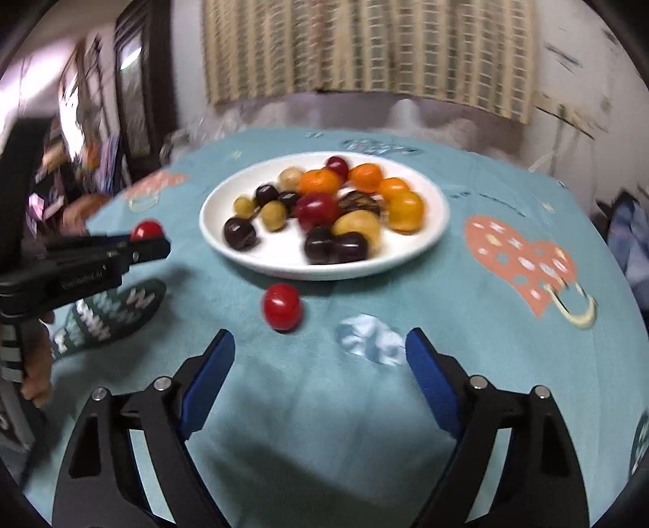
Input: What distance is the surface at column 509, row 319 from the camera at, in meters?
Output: roughly 0.148 meters
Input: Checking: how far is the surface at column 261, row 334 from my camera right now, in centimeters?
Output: roughly 16.1 centimeters
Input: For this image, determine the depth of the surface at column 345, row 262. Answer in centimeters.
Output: roughly 17.1 centimeters
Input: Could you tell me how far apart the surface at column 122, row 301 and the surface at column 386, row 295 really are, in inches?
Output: roughly 9.5 inches
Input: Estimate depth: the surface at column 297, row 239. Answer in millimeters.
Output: roughly 231 millimeters
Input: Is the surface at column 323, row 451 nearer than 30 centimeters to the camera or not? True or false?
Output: true
